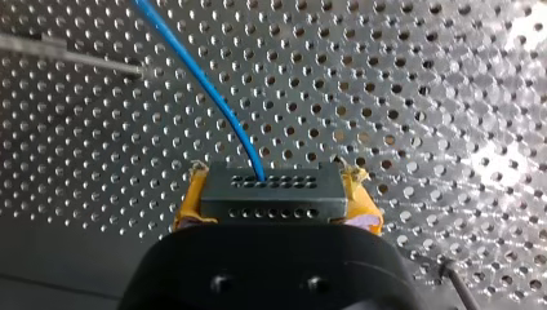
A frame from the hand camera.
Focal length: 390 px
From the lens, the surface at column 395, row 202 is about 0.325 meters away.
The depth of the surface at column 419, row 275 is 0.328 meters.
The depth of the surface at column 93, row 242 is 0.377 meters.
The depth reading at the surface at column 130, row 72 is 0.330 meters.
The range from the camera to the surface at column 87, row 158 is 0.368 meters.
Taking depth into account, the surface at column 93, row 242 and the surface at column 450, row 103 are 0.343 meters apart.
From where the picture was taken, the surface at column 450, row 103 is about 0.303 meters away.
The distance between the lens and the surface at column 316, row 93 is 0.317 meters.
